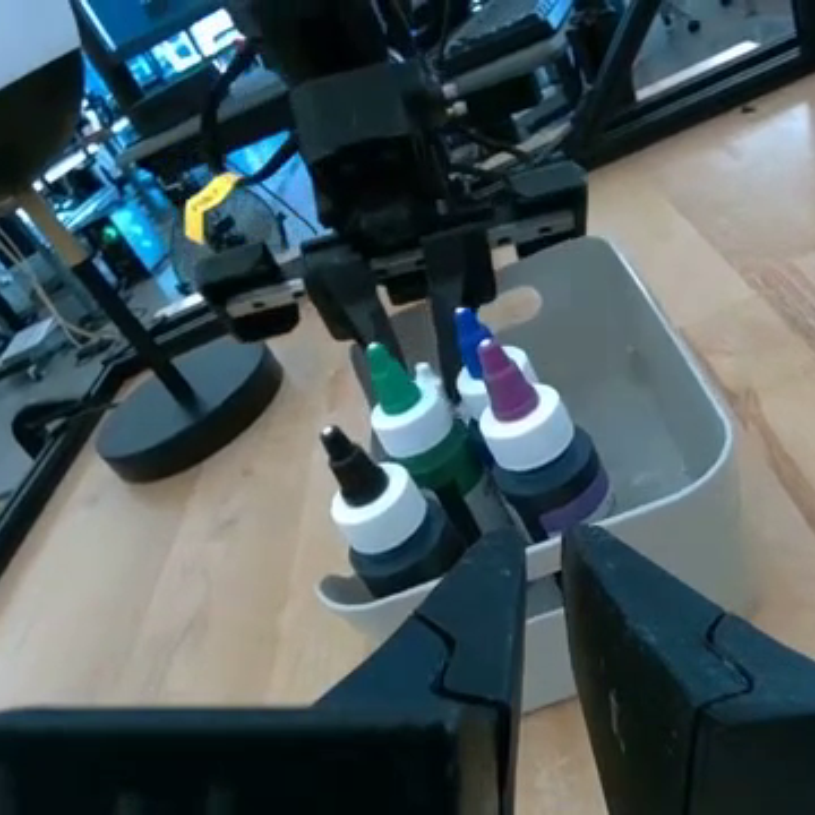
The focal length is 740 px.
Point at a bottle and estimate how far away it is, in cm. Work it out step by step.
Position in the image: (404, 539)
Endpoints: (340, 531), (413, 481)
Size in the image = √((413 - 340)² + (531 - 481)²) = 88 px
Physical size ≈ 2.9 cm
Depth = focal length · physical size / size in the image = 740 · 2.9 / 88 = 24.4 cm
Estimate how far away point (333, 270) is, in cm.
32.7
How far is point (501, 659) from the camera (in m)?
0.07
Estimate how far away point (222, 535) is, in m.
0.45
